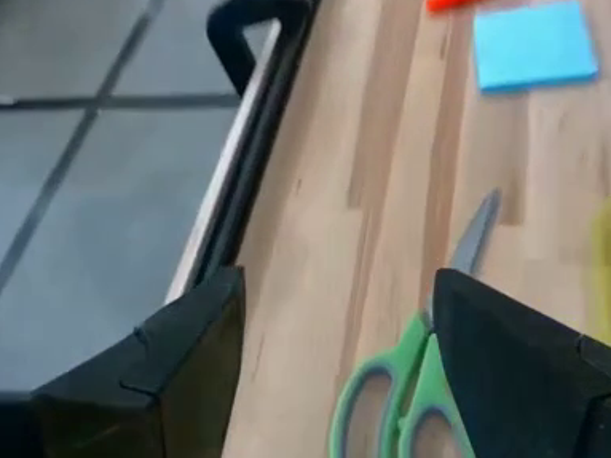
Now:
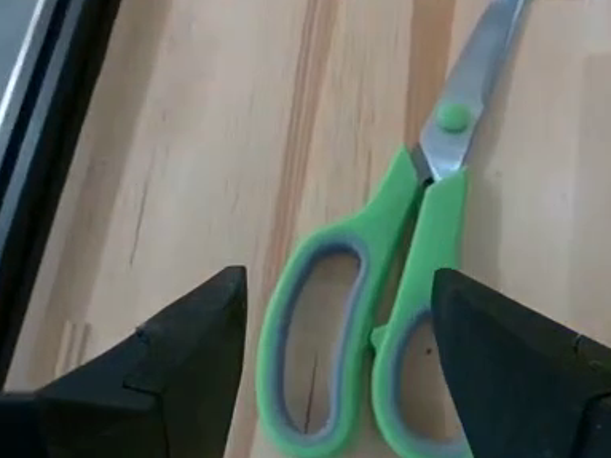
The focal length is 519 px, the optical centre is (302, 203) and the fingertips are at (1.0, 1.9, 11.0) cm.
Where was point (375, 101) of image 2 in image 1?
[402, 286]
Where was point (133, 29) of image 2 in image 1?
[259, 236]
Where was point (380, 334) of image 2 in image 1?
[403, 421]
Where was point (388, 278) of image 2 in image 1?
[408, 388]
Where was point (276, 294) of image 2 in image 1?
[340, 400]
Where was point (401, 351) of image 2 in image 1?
[415, 431]
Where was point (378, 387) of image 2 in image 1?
[402, 452]
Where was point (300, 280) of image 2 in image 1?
[355, 391]
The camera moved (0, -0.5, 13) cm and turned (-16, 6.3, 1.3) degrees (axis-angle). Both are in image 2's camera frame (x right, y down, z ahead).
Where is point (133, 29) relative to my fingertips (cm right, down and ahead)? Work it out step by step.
In image 1: (259, 236)
Lens distortion: small
Without the rotation = (259, 236) rotated by (16, -6.3, -1.3) degrees = (198, 90)
Shift in x = 198 - 133 = 65 px
Pixels from centre = 198 - 302 = -104 px
Depth = (focal length * move right - pixels from centre * move ahead) / shift = (519 * 0 - (-104) * 13) / 65 = (0 - (-1352)) / 65 = 1352 / 65 = 20.8 cm
Right of the camera = (x - centre x) * depth / focal length = (133 - 302) * 20.8 / 519 = -6.8 cm
Down from the camera = (y - centre y) * depth / focal length = (29 - 203) * 20.8 / 519 = -7.0 cm
From the fingertips = (right, down, depth) - fingertips = (-6.8, -7.0, 20.8) - (1.0, 1.9, 11.0) = (-7.8, -8.9, 9.8) cm
Is that point where the fingertips would close? no
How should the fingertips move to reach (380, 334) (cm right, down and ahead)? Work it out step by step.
In image 1: (403, 421)
Lens distortion: small
Without the rotation = (403, 421) rotated by (16, -6.3, -1.3) degrees = (342, 261)
Shift in y = 261 - 334 = -73 px
Pixels from centre = 261 - 203 = 58 px
Depth = (focal length * move down - pixels from centre * move ahead) / shift = (519 * (-0.5) - 58 * 13) / (-73) = (-259.5 - 754) / (-73) = -1013.5 / (-73) = 13.9 cm
Right of the camera = (x - centre x) * depth / focal length = (380 - 302) * 13.9 / 519 = 2.1 cm
Down from the camera = (y - centre y) * depth / focal length = (334 - 203) * 13.9 / 519 = 3.5 cm
From the fingertips = (right, down, depth) - fingertips = (2.1, 3.5, 13.9) - (1.0, 1.9, 11.0) = (1.1, 1.6, 2.9) cm
Is that point where the fingertips would close? no
